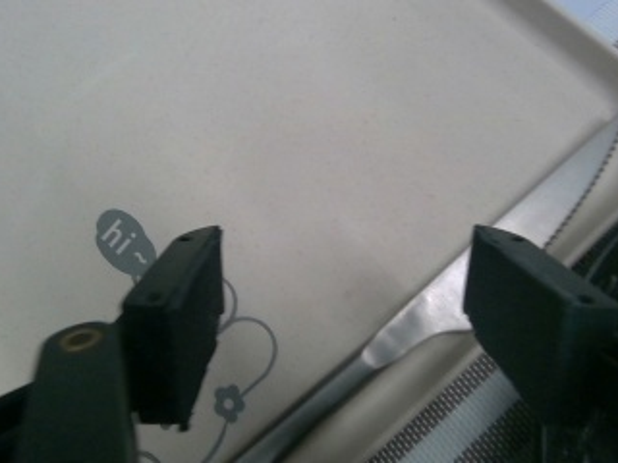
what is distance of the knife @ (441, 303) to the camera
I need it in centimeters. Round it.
15 cm.

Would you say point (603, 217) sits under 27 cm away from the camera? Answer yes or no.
Yes.

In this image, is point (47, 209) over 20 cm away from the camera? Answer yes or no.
No.

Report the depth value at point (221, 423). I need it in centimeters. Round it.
15 cm.

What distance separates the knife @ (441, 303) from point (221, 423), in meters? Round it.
0.09 m.

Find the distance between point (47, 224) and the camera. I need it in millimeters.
168 mm.

